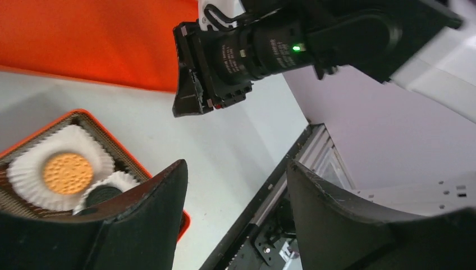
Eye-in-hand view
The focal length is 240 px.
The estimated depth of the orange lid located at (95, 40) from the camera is 13 in.
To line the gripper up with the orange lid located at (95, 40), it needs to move 8 in left.
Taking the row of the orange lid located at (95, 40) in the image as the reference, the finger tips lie below it.
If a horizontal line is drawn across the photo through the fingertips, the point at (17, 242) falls below it.
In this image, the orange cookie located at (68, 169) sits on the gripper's left.
